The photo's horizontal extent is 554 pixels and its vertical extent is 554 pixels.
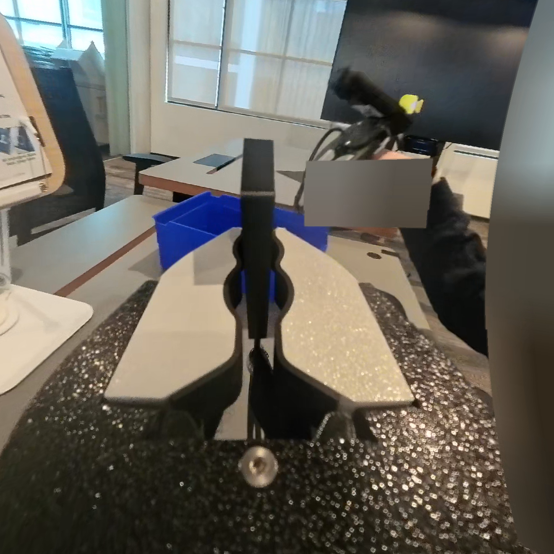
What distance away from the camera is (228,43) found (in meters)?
3.504

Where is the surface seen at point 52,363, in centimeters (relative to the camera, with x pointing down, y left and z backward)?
(10.0, 26.5, -35.4)

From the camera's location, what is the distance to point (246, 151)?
9.9 centimetres

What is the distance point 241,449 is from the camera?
0.054 metres

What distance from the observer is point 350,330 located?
0.269ft

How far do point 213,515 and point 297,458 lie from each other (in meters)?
0.015

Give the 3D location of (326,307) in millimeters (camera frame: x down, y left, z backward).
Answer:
(8, -13, -89)

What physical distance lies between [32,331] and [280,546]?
0.460 metres

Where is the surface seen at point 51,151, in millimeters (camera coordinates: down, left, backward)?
(-182, 324, -405)

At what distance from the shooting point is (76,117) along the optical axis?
1134mm

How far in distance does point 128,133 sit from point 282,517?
15.497 feet

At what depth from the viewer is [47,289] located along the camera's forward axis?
1.493 feet

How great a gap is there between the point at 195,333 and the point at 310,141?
4.163 meters

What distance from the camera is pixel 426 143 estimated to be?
2.536 meters

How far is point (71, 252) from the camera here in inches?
21.83

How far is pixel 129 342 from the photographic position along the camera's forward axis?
2.93 inches

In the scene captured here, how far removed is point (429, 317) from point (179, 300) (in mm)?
2113

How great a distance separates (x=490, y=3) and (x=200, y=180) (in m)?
2.597
